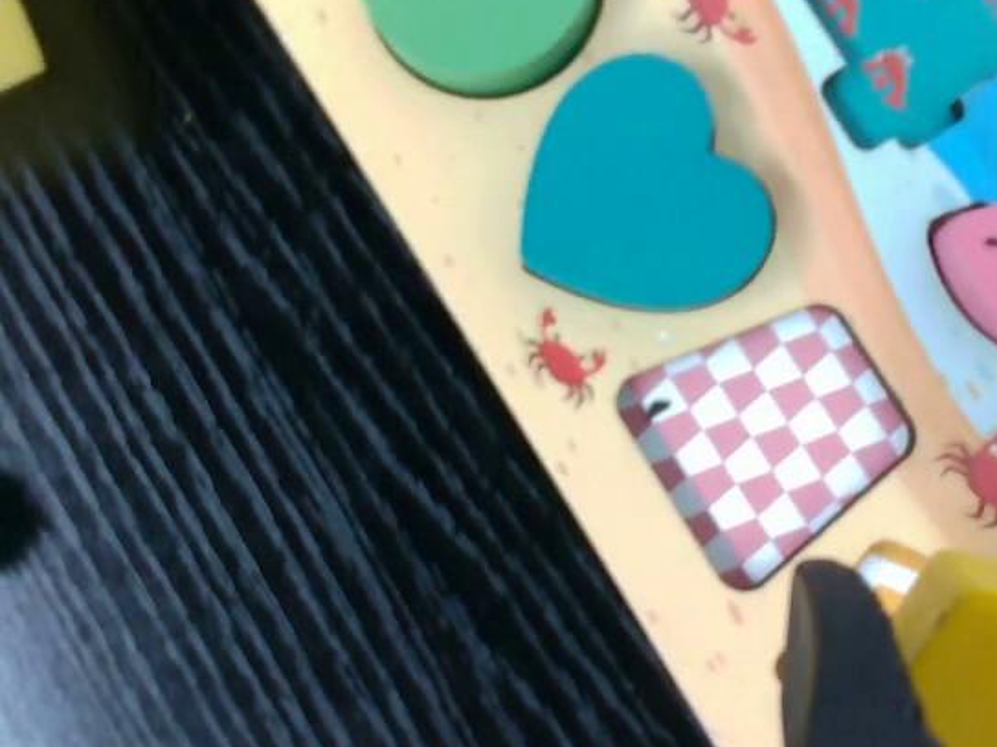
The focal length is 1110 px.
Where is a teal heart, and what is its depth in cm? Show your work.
Location: (641, 195)
Edges: (539, 150), (775, 225)
Apparent span = √((775 - 539)² + (225 - 150)²) = 248 px
Actual span ≈ 3.6 cm
Distance from the camera = focal length · actual span / apparent span = 1110 · 3.6 / 248 = 16.1 cm
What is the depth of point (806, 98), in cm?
16.6
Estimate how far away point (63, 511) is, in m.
0.163
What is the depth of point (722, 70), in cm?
16.6
